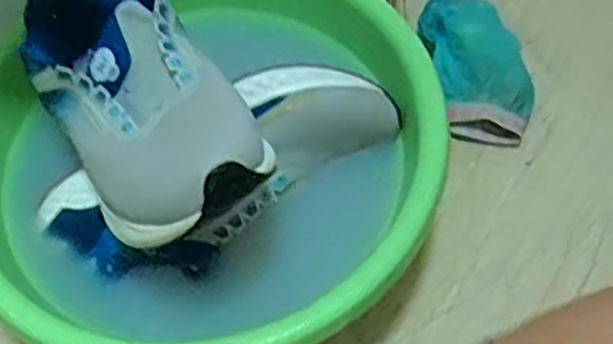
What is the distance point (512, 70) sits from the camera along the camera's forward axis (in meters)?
0.667

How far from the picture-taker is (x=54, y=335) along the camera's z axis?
46.4 centimetres

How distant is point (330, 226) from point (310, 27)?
0.178m

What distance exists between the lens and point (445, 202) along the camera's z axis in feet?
2.102

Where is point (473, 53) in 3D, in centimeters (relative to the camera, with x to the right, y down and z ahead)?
(14.9, -10.7, 67.5)

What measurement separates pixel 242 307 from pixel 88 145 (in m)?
0.172

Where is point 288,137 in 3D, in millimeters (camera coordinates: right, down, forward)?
(-14, -26, 561)

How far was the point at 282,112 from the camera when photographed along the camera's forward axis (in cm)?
55.2

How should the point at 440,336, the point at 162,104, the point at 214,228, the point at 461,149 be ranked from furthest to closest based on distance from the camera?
1. the point at 461,149
2. the point at 440,336
3. the point at 214,228
4. the point at 162,104

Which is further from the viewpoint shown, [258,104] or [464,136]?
[464,136]

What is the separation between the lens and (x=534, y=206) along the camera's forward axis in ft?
2.116

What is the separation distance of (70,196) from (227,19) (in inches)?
8.83

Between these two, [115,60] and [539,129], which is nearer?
[115,60]

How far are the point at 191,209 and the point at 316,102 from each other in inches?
6.72

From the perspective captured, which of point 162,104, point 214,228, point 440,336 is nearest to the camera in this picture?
point 162,104

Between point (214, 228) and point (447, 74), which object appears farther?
point (447, 74)

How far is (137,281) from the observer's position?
0.547 metres

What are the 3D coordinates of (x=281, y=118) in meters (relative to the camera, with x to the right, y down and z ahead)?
(-0.019, -0.040, 0.555)

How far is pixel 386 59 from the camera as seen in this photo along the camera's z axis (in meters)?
0.592

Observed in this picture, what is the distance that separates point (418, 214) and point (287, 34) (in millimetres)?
227

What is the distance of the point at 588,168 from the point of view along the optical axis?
653 millimetres

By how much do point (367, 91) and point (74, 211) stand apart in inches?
9.42

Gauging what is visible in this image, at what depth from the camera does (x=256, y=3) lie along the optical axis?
25.73 inches
